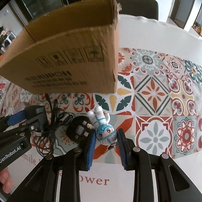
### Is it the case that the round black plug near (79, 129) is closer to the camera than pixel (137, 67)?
yes

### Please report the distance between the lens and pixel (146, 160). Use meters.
0.06

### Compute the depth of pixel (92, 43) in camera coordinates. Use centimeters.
8

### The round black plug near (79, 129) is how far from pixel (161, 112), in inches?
7

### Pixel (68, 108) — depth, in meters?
0.20

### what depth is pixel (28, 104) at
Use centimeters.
21

